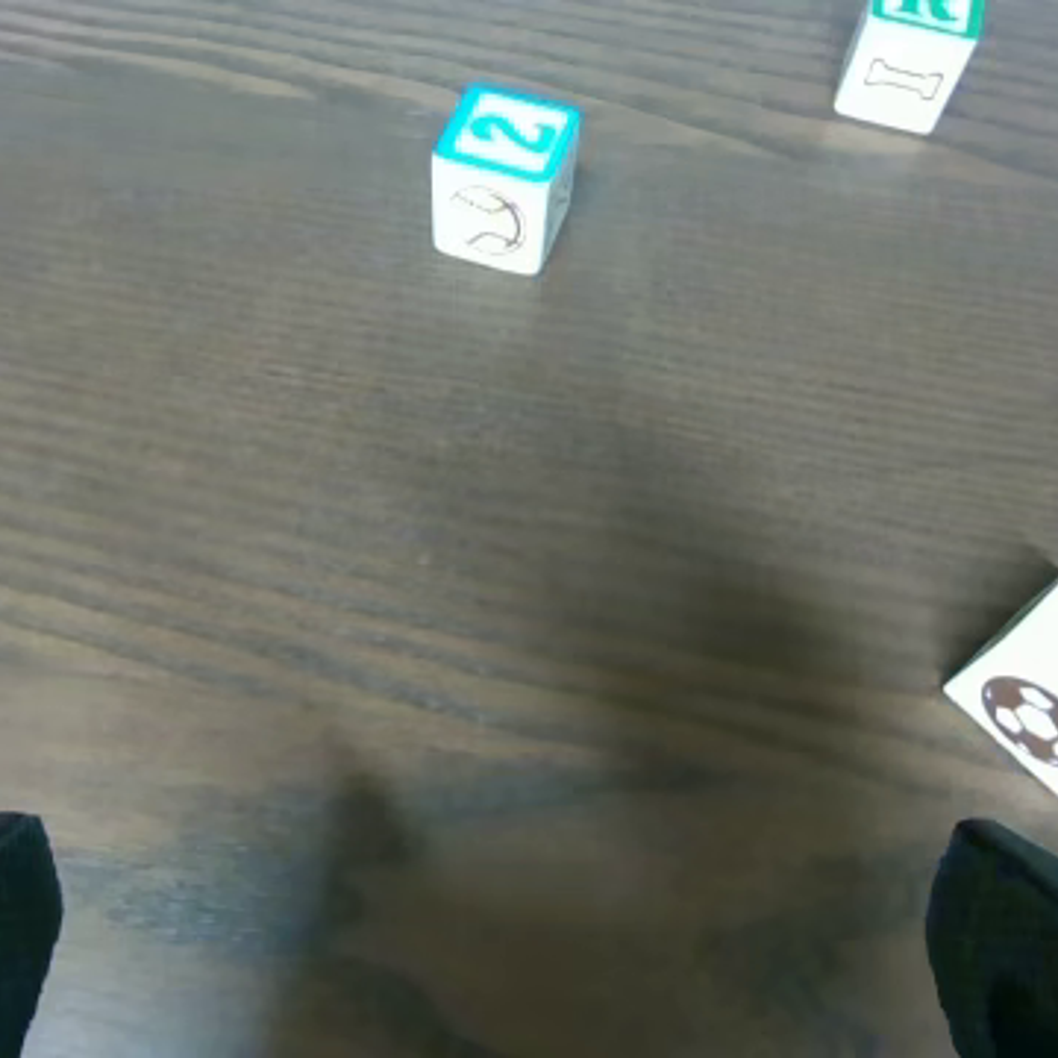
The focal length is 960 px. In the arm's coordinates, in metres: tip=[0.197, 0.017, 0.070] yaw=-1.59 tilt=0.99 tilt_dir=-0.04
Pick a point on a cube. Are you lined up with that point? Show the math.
Cube: pixel (509, 145)
Where the gripper would land if lowered vertically: (464, 962)
Error right in the picture ≈ 0.006 m
Error up in the picture ≈ 0.172 m
Picture right, in the arm's axes = (cos(yaw), sin(yaw)) = (cos(-1.59), sin(-1.59)) = (-0.019, -1.000)
Picture up, in the arm's axes = (-sin(yaw), cos(yaw)) = (1.000, -0.019)
Move = error right · picture right + error up · picture up = 0.006 · (-0.019, -1.000) + 0.172 · (1.000, -0.019) = (0.172, -0.009) m
New position = tip + move = (0.197, 0.017) + (0.172, -0.009) = (0.369, 0.008) m
Length of the move = √(0.172² + (-0.009)²) = 0.172 m
Lined up (within 0.02 m)? 0.172 ≥ 0.02, so no
